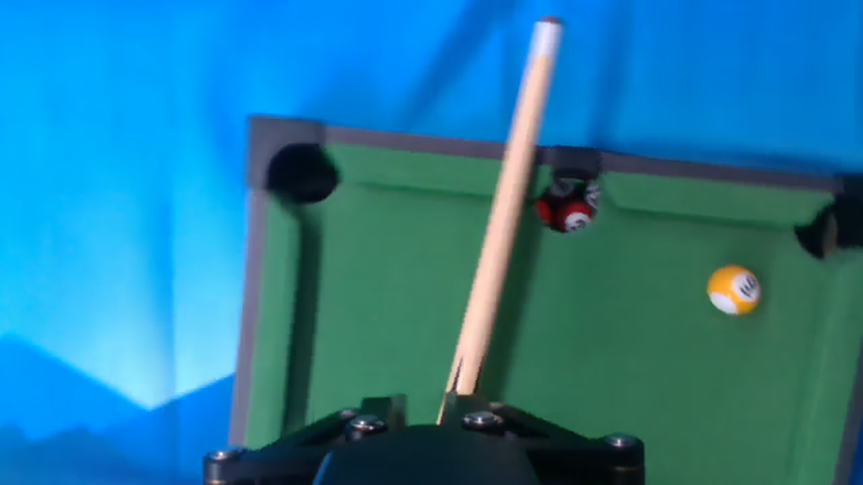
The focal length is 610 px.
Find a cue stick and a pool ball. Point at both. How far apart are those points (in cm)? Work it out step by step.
Cue stick: pixel (514, 179), depth ≈ 30.9 cm
Pool ball: pixel (732, 284), depth ≈ 34.2 cm
Offset in the image plane ≈ 13.8 cm
Depth offset = 34.2 - 30.9 = 3.3 cm
Total distance = √(offset in the image plane² + depth offset²) = √(13.8² + 3.3²) = 14.2 cm
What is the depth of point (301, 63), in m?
0.391
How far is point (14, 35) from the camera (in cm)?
39.1
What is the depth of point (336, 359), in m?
0.358
